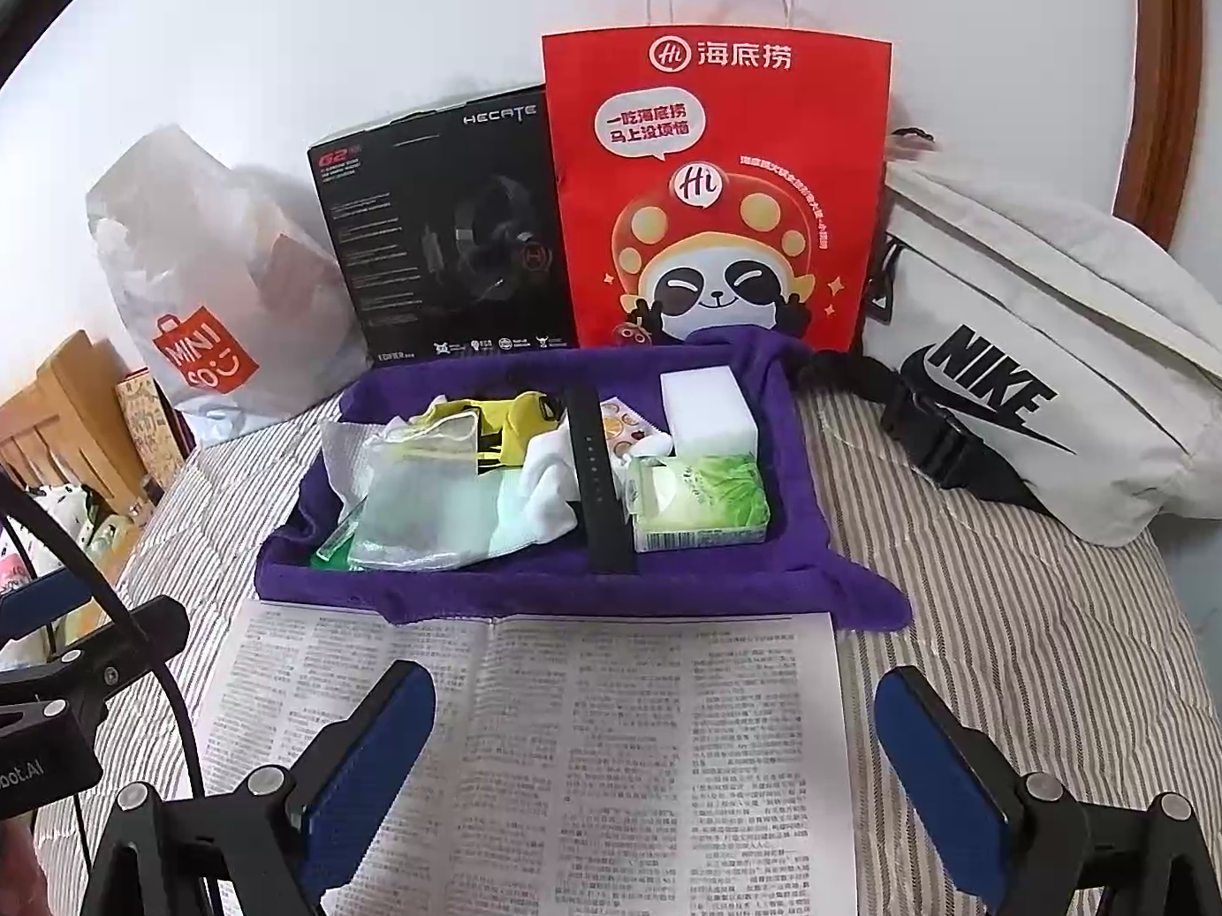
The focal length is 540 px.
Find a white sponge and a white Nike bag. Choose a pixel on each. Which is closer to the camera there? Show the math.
White sponge: at (710, 419), depth ≈ 33.2 cm
White Nike bag: at (1024, 311), depth ≈ 27.0 cm
Comparison: 27.0 < 33.2
Answer: white Nike bag
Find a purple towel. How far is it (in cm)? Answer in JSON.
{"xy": [793, 570], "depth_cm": 26.1}
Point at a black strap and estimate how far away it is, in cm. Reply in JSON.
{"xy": [936, 442], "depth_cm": 33.1}
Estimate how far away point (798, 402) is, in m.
0.400
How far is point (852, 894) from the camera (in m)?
0.181
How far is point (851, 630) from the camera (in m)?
0.272
